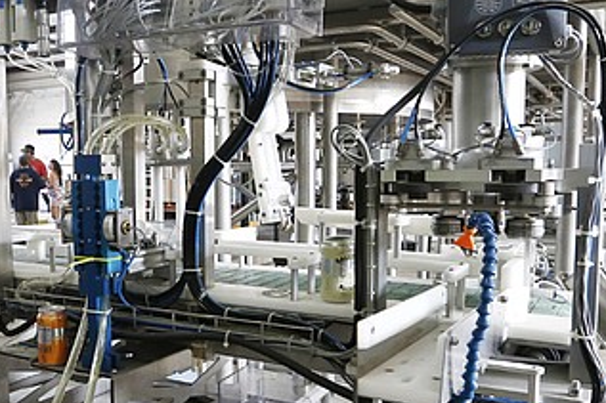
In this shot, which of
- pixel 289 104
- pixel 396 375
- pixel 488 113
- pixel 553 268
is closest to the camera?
pixel 396 375

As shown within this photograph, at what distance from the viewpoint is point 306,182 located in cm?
377

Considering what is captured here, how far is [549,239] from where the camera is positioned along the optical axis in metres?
4.61

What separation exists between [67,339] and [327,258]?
47cm

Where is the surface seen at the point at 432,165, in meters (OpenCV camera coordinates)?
(0.17, -0.05, 0.95)

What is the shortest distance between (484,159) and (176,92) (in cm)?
63

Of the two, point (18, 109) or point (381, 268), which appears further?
point (18, 109)

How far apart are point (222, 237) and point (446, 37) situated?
0.75 metres

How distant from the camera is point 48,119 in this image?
1201 cm

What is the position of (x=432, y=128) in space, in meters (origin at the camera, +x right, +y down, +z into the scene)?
(0.24, -0.14, 1.39)

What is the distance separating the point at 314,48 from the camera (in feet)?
8.50

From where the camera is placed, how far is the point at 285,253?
54.5 inches

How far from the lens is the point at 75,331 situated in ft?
3.83

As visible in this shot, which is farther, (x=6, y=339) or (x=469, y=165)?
(x=6, y=339)

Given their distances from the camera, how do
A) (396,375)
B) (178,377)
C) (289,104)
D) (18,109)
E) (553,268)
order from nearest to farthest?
(396,375), (178,377), (553,268), (289,104), (18,109)

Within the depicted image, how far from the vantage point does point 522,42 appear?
3.38ft

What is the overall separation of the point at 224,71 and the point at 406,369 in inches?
26.7

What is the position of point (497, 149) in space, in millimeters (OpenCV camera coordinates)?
(244, -64, 943)

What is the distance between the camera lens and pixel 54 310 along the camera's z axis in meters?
1.14

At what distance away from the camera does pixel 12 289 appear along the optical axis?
1.31 metres

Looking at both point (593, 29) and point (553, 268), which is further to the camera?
point (553, 268)

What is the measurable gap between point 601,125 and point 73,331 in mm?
868

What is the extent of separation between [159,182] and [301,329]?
2.58ft
